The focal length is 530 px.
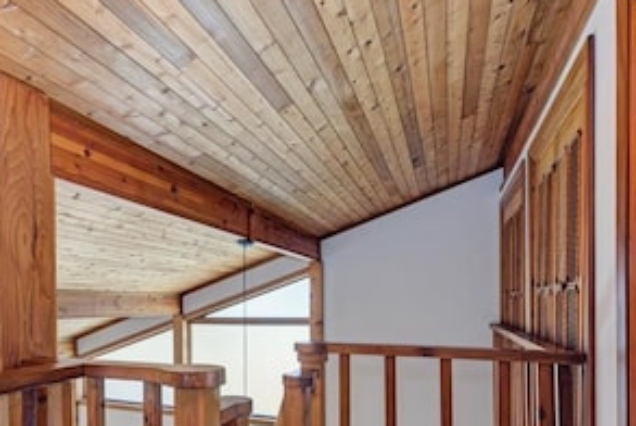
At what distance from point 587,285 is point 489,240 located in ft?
11.0

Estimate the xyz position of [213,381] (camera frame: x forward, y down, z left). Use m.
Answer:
(1.15, 0.38, 0.24)

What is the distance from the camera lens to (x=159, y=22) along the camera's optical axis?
154cm

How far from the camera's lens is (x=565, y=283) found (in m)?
2.32

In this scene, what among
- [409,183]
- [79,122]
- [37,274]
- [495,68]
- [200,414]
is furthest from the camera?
[409,183]

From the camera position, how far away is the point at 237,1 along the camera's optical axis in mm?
1572

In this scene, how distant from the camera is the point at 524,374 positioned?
2664 millimetres

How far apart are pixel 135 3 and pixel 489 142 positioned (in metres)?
3.22

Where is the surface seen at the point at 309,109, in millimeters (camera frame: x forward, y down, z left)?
(2431, -421, 70)

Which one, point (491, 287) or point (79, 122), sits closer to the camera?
point (79, 122)

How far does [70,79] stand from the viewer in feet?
5.50

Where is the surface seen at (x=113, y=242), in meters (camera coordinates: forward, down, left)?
(3.37, 0.19, 1.37)

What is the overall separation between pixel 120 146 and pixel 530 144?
7.50 feet

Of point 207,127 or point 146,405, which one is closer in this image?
point 146,405

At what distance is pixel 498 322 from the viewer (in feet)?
15.7

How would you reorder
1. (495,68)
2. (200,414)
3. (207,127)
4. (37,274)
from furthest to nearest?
1. (495,68)
2. (207,127)
3. (37,274)
4. (200,414)

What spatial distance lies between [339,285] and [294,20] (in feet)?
13.4

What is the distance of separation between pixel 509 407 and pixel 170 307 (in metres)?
3.90

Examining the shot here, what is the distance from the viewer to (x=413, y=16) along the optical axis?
6.71ft

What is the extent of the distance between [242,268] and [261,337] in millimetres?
897

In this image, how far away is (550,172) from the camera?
9.09 ft

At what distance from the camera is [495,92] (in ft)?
10.3

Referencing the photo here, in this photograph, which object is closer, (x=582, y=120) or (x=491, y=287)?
(x=582, y=120)
